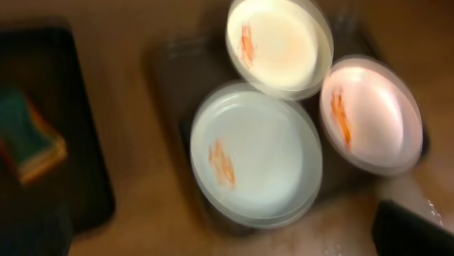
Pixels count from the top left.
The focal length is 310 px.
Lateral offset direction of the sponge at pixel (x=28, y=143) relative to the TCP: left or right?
Should be left.
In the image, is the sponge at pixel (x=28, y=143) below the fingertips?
No.
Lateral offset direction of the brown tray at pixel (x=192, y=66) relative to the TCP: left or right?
Should be left.
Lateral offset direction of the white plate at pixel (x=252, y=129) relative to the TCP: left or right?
Should be right.
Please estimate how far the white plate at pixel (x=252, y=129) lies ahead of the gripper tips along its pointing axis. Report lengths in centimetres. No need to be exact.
32 cm more.
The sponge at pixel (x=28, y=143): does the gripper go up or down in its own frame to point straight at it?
To aim directly at the sponge at pixel (x=28, y=143), the end effector must shift, in its own frame, down.
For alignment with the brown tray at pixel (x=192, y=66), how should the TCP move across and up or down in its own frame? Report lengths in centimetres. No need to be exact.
The sideways and vertical offset from the gripper's axis to the brown tray at pixel (x=192, y=66) is 5 cm to the left and 8 cm down.
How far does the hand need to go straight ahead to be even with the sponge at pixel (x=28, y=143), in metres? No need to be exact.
Approximately 0.22 m.
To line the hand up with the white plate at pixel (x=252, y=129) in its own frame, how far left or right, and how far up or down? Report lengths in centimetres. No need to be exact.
It's 4 cm to the right and 15 cm down in the gripper's frame.
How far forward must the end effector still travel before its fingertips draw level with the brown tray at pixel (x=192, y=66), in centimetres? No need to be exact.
It's 38 cm.
